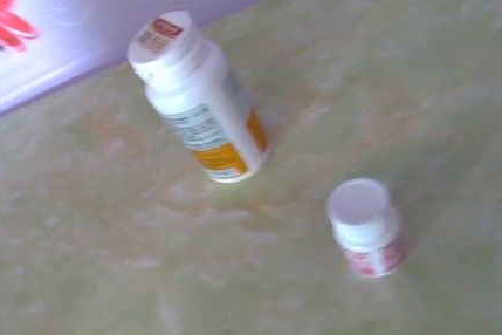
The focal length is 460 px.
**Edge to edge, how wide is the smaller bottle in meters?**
0.028 metres.

